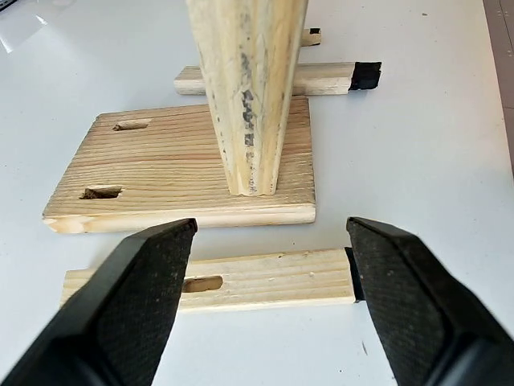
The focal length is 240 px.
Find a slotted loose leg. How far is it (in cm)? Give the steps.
Pixel: (241, 281)
Edge pixels: (264, 255), (267, 306)
Size in pixels = √((267 - 264)² + (306 - 255)²) = 51 px
Real size ≈ 3.3 cm
Distance from the camera = focal length × real size / size in pixels = 240 × 3.3 / 51 = 15.5 cm
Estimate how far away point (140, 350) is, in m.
0.063
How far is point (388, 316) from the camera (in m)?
0.071
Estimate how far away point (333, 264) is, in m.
0.157
